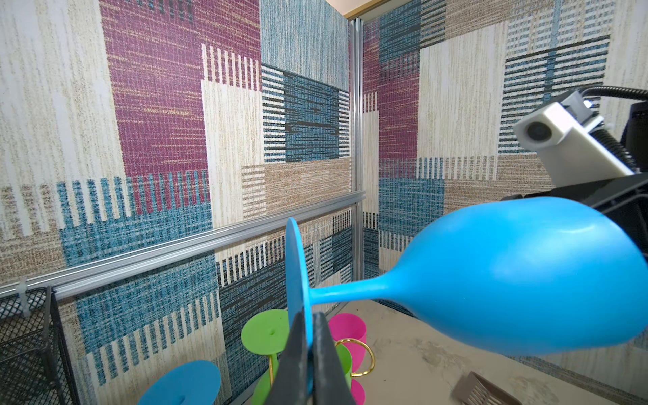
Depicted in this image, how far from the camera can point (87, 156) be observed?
1.068 ft

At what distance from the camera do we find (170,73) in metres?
0.39

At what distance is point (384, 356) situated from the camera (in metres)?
0.62

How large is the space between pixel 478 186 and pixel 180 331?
80.4 cm

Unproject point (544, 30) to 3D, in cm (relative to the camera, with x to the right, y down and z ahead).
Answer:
(52.3, -34.5, 50.5)

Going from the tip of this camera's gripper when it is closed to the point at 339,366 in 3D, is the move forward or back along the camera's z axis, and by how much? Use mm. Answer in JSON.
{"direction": "back", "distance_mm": 29}

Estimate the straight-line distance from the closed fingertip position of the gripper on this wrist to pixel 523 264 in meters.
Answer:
0.10

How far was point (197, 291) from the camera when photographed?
474mm

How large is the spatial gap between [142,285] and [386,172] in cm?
73.5

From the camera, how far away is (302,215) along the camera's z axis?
23.97 inches

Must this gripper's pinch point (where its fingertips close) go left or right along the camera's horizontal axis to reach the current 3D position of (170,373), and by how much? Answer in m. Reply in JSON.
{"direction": "left", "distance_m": 0.147}

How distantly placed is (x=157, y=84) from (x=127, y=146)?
108 millimetres

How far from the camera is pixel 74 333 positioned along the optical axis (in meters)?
0.34

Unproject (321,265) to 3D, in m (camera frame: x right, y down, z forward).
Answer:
(0.033, 0.225, 0.784)

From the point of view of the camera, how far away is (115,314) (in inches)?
14.74

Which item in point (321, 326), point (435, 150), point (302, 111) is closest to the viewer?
point (321, 326)

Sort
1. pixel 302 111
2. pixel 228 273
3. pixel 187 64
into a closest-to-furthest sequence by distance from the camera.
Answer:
1. pixel 187 64
2. pixel 228 273
3. pixel 302 111

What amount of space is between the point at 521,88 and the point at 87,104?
0.86 meters

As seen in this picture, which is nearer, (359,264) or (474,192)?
(474,192)

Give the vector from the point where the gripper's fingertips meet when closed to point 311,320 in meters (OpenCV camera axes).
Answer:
(0.001, -0.008, -0.011)

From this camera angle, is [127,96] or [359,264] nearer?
[127,96]

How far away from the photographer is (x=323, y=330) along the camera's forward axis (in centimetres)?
7.9

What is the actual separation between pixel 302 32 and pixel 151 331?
2.377ft

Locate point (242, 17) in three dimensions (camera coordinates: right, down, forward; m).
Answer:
(-0.143, -0.349, 0.474)

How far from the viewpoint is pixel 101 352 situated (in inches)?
14.40

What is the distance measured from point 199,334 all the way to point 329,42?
80.7 centimetres

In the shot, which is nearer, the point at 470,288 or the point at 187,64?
the point at 470,288
